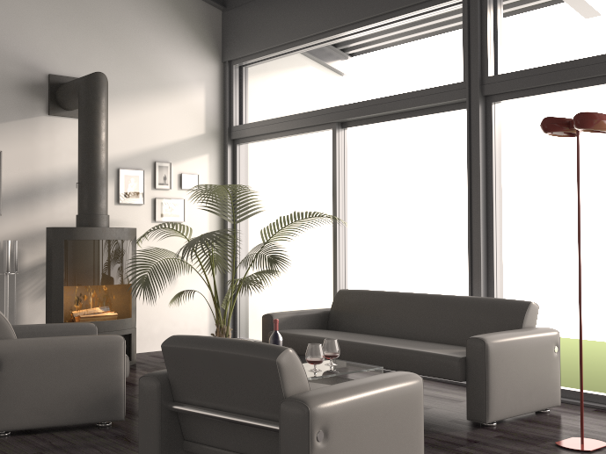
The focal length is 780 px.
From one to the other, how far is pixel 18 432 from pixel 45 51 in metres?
3.93

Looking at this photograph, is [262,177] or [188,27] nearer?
[188,27]

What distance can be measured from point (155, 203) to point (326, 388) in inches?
203

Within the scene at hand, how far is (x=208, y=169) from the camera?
8.30 m

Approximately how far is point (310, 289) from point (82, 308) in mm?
3126

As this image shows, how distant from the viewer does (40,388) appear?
14.4 ft

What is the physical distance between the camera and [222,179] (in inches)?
332

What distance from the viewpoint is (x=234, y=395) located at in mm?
3083

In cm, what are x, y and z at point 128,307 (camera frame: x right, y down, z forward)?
(-161, 75, 710)

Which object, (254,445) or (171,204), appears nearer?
(254,445)

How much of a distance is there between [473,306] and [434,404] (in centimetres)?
73

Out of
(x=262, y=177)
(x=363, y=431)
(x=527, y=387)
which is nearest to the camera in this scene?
(x=363, y=431)

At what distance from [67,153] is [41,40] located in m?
1.06

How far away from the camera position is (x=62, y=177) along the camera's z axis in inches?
282

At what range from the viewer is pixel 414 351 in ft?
16.5

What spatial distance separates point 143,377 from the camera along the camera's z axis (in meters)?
3.34

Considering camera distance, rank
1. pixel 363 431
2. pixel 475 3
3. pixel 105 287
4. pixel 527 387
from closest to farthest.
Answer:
pixel 363 431, pixel 527 387, pixel 475 3, pixel 105 287

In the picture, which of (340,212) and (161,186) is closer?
(340,212)

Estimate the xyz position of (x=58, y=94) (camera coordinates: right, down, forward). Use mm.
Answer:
(-2261, -1229, 7062)

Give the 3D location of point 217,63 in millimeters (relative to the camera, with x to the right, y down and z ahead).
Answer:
(-928, -1779, 8412)

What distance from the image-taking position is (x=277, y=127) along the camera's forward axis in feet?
25.6

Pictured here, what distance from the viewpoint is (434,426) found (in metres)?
4.75

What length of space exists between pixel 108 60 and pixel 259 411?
537cm
